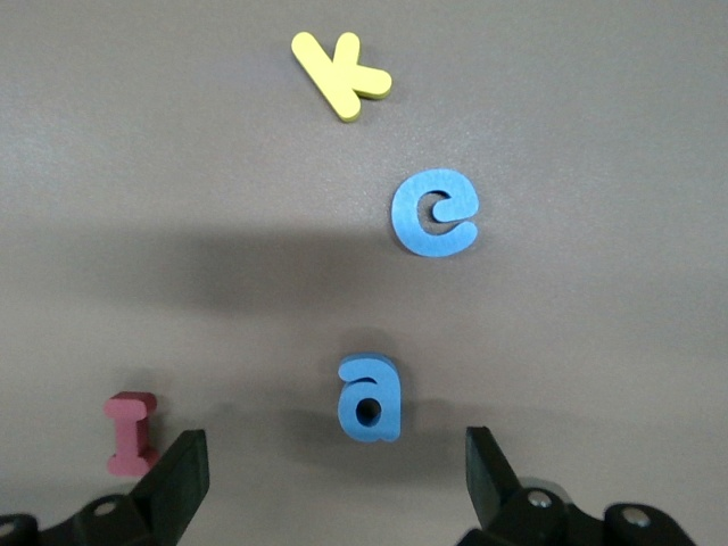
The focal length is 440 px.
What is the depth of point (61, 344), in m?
0.170
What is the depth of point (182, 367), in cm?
17.1
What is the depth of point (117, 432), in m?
0.167
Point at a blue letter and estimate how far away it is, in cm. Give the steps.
Pixel: (461, 204)
Edge pixels: (391, 212), (476, 212)
Size in the image = 476 − 391 = 85 px
True size ≈ 2.9 cm
Distance = focal length × true size ÷ size in the image = 440 × 2.9 ÷ 85 = 15.0 cm
